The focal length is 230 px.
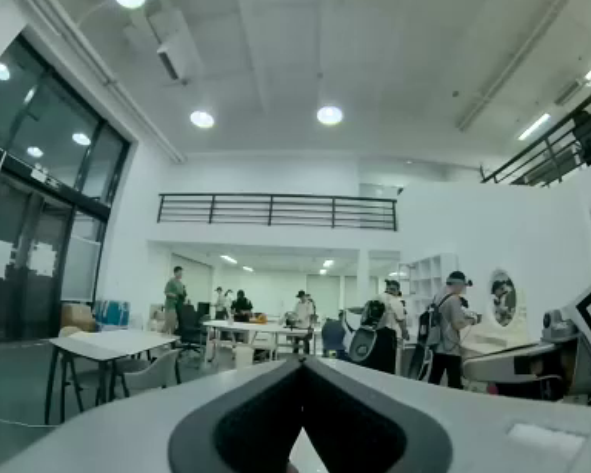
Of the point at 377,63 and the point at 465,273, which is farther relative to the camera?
the point at 377,63

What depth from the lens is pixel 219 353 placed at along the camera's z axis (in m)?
4.297

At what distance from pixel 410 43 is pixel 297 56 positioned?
2343mm

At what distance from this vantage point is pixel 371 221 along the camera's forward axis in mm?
5550

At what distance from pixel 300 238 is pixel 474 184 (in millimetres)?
3690

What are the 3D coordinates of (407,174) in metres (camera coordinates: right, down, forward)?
(3.509, -1.963, 6.792)

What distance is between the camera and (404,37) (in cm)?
353.5

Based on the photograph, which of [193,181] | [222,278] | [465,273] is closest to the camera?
[465,273]

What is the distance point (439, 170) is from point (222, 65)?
6.557 metres

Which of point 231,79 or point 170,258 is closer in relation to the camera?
point 231,79

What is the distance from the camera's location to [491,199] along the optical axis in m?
2.238

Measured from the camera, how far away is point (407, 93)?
4834 mm

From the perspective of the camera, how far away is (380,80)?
463.9cm

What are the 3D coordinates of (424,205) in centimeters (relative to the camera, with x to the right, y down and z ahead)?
(238.8, -58.3, 397.8)

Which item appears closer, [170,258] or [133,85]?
[133,85]

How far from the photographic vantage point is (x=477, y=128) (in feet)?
17.222

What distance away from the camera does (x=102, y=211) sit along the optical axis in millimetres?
4368

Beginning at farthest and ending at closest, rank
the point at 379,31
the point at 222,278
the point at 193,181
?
the point at 222,278 > the point at 193,181 > the point at 379,31

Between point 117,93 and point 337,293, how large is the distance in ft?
29.775

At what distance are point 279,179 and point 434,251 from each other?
13.602ft

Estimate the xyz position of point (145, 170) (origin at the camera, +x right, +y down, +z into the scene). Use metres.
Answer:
(-3.936, -1.746, 5.436)

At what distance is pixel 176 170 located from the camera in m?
6.417

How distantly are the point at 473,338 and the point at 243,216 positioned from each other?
5.224 metres
